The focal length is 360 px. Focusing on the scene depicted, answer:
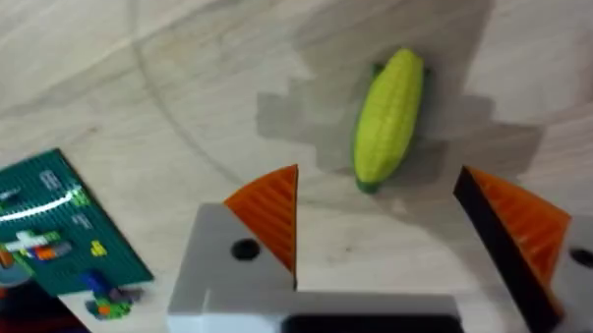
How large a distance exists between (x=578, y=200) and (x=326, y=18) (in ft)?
0.680

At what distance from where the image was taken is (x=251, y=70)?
24.4cm

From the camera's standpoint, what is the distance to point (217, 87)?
255 mm

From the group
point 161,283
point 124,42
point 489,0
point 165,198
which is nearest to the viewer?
point 489,0

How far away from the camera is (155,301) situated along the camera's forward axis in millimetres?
395

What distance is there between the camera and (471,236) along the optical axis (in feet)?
0.900

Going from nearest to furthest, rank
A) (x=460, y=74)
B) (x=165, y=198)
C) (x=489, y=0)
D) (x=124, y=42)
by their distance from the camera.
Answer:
(x=489, y=0) < (x=460, y=74) < (x=124, y=42) < (x=165, y=198)

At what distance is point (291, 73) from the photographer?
23.9 centimetres

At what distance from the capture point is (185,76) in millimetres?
255

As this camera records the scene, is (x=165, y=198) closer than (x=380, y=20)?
No

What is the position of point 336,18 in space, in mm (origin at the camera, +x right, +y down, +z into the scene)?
(24, -90, 218)

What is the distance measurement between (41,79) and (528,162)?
1.197 feet

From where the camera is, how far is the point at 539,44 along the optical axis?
0.205 m

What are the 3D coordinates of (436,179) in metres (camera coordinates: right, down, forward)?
(0.099, 0.009, 0.257)

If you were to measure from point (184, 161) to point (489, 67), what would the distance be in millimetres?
228

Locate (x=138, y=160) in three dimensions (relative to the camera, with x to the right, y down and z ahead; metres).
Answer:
(-0.135, -0.005, 0.302)

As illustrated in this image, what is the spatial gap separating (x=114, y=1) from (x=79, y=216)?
0.215m

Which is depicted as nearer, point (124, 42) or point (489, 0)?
point (489, 0)

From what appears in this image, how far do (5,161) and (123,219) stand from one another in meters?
0.125

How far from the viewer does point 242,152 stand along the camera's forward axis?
10.93 inches

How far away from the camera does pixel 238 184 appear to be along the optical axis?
0.294 metres

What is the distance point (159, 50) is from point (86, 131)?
108 millimetres
